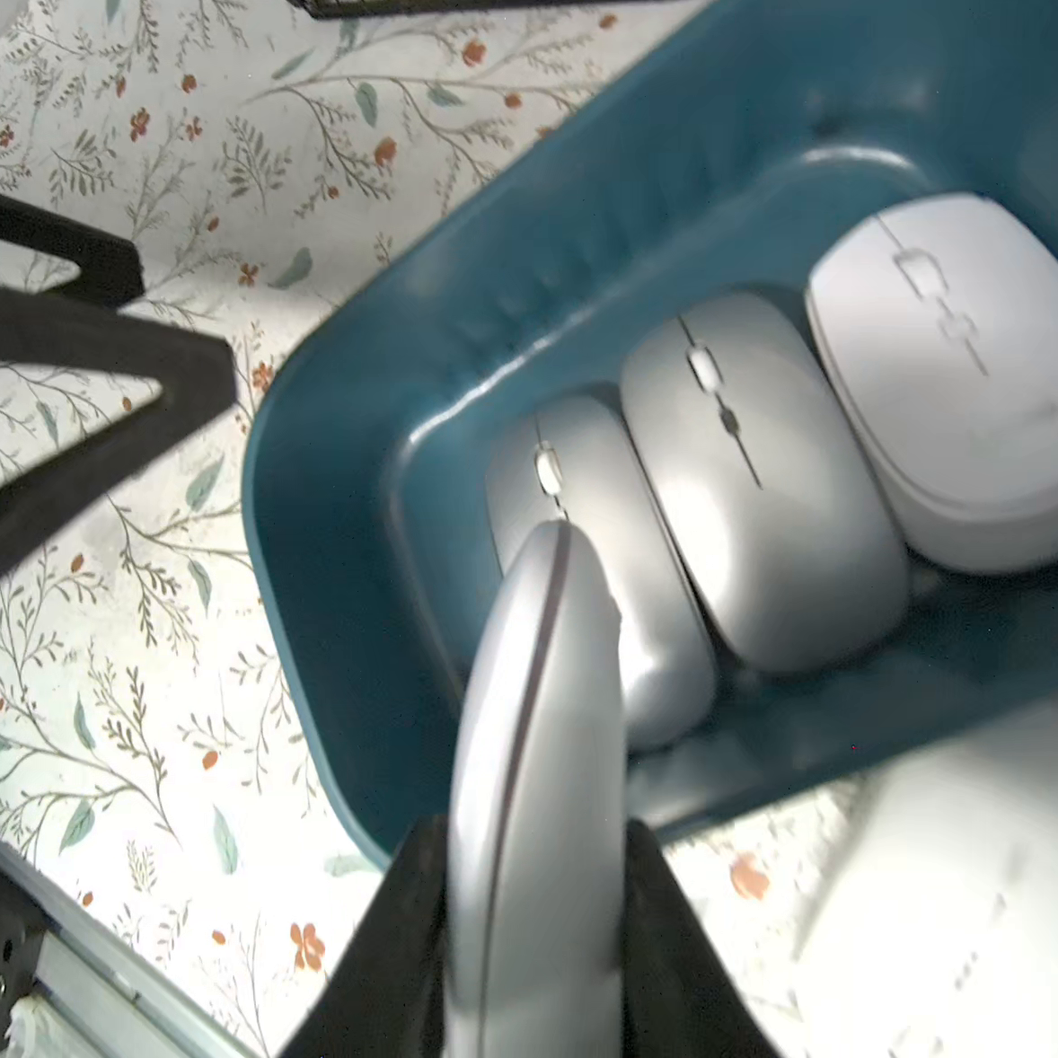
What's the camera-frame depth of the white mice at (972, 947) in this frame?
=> Around 14.6cm
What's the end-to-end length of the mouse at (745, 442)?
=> Around 10.7cm
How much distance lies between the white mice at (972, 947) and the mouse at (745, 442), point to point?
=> Around 12.9cm
